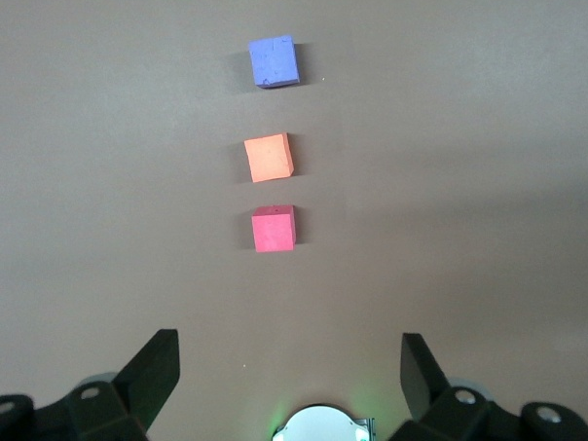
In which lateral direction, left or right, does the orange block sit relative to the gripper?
Left

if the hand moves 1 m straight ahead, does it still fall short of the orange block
No

